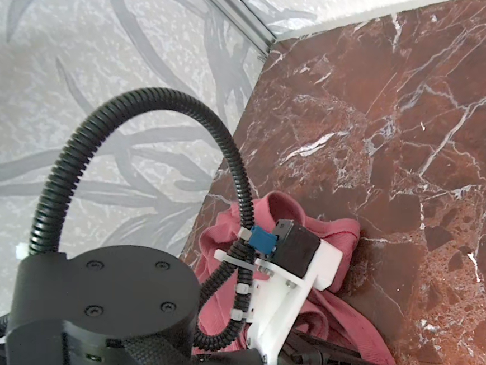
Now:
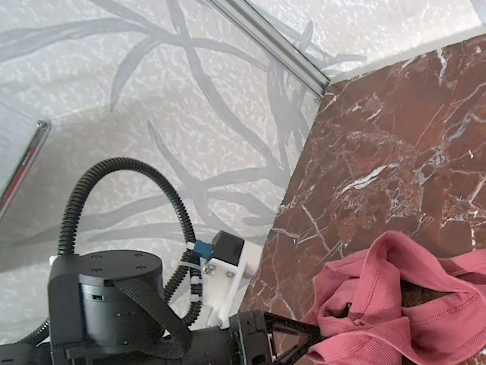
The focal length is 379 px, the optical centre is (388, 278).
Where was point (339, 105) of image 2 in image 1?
[285, 65]
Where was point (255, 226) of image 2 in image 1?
[188, 191]
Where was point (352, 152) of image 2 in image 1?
[298, 117]
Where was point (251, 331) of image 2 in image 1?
moved
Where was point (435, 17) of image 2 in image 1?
out of view
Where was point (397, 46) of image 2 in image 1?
[350, 6]
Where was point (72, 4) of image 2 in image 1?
out of view
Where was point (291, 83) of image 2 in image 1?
[232, 36]
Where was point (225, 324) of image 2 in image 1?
moved
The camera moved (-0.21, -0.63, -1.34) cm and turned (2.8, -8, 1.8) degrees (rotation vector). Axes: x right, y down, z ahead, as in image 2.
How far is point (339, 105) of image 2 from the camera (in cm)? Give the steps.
Match in image 1: (285, 65)
Lens distortion: small, but non-square pixels can throw off triangulation
Depth ≈ 66.4 cm
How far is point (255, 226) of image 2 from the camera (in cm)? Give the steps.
Match in image 1: (188, 191)
Lens distortion: small, but non-square pixels can throw off triangulation
Depth ≈ 75.7 cm
